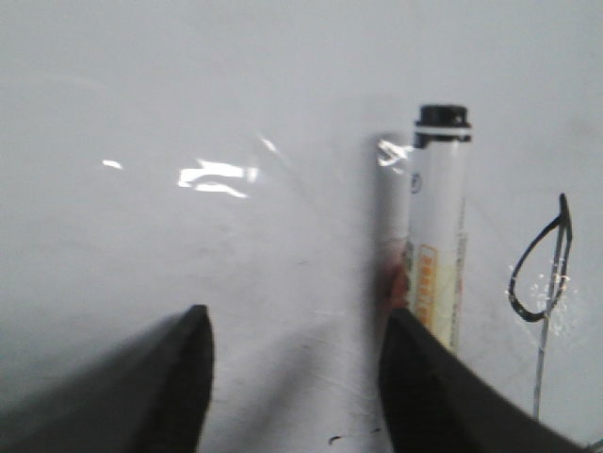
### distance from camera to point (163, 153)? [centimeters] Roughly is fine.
about 12 centimeters

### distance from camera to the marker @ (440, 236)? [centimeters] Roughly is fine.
about 14 centimeters

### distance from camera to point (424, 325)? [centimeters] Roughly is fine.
about 10 centimeters

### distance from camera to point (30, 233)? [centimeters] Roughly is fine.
about 11 centimeters

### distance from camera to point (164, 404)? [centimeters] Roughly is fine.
about 8 centimeters

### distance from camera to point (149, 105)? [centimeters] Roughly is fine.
about 12 centimeters

